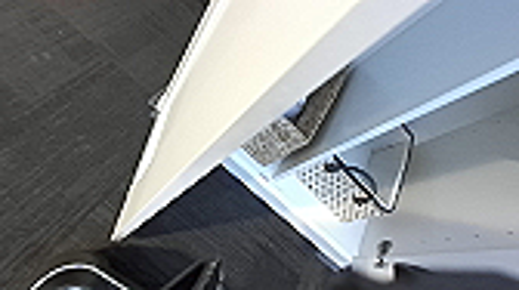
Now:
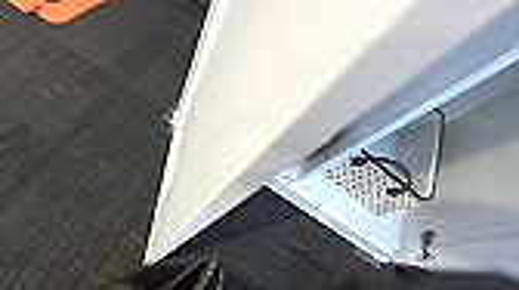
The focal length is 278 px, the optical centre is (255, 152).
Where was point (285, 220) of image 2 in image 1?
[255, 217]
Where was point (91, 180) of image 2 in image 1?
[67, 151]
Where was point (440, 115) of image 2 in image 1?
[409, 136]
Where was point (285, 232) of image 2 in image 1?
[254, 228]
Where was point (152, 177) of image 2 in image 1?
[131, 157]
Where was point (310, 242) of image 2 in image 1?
[276, 240]
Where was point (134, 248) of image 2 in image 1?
[102, 223]
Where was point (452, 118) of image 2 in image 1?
[421, 141]
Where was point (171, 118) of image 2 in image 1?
[156, 104]
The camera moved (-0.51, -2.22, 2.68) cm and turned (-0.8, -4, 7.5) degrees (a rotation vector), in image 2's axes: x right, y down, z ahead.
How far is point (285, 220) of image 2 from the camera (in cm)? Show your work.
Match in image 1: (255, 217)
Lens distortion: small
With the camera's turn undone = (255, 217) rotated by (0.8, 4, -7.5) degrees = (283, 211)
Shift in y = 211 - 220 = -9 px, too small to triangulate
Estimated depth ≈ 83.6 cm
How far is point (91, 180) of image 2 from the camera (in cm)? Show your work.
Match in image 1: (67, 151)
Lens distortion: small
With the camera's turn undone = (67, 151) rotated by (0.8, 4, -7.5) degrees = (95, 170)
Shift in y = 170 - 180 = -10 px
Pixels from centre = 170 - 152 = 18 px
Depth = (focal length · move down - pixels from centre · move ahead) / shift = (278 · (-2.22) - 18 · 2.68) / (-10) = (-617.16 - 48.24) / (-10) = -665.4 / (-10) = 66.5 cm
